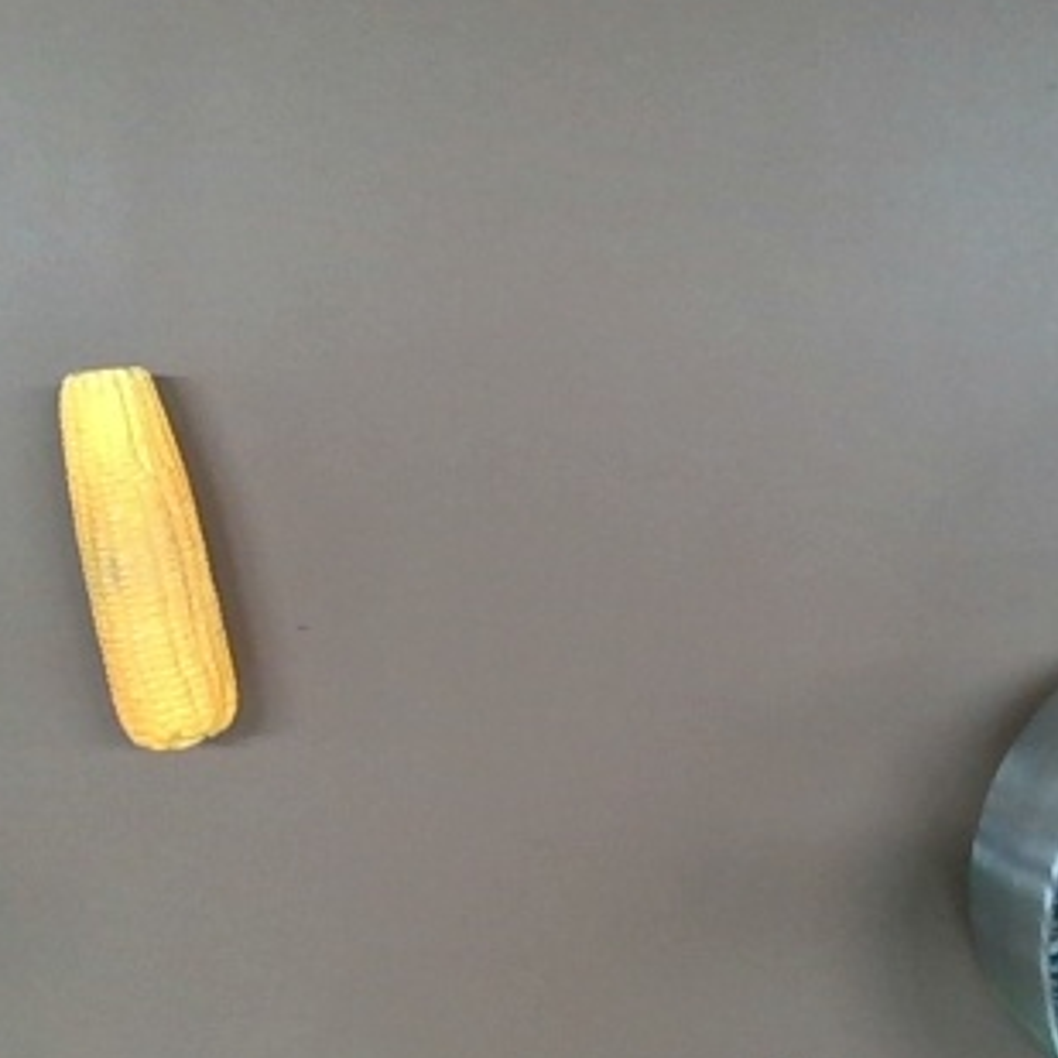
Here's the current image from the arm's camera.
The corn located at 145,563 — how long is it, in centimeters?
15.1 centimeters.
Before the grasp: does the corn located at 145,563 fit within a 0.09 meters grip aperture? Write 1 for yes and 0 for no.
1
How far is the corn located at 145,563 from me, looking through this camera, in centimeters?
51.5 centimeters.
